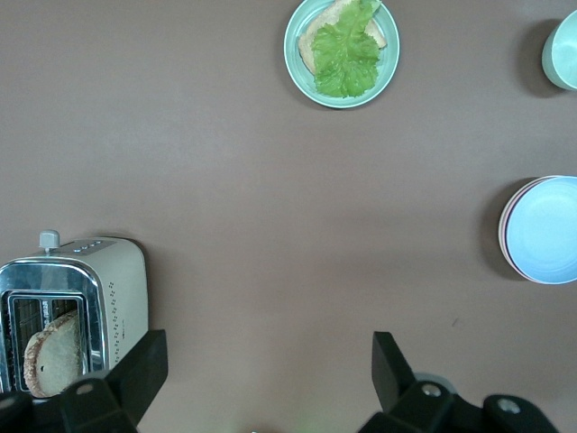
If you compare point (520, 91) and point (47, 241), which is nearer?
point (47, 241)

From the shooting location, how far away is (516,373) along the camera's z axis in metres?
0.713

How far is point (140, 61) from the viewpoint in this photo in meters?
0.610

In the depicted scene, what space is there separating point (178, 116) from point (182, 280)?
30.2 cm

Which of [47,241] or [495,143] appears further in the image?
[495,143]

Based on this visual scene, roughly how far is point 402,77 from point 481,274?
0.408 m

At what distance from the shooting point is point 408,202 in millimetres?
658

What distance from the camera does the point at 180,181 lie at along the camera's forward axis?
641mm

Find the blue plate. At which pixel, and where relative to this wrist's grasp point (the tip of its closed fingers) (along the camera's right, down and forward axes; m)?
(545,230), offset (0.494, -0.043, 0.493)

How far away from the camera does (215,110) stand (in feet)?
2.053

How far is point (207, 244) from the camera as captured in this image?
0.658 m

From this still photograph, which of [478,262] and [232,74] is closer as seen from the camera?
[232,74]

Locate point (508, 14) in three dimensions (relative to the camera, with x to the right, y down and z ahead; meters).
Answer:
(0.389, -0.368, 0.620)

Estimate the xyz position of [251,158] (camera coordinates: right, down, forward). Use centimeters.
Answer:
(-7.2, -11.3, 63.9)

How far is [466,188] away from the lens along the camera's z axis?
0.659m

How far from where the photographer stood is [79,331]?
0.508 meters

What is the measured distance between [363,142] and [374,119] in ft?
0.152

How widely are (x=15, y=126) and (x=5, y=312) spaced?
0.333m
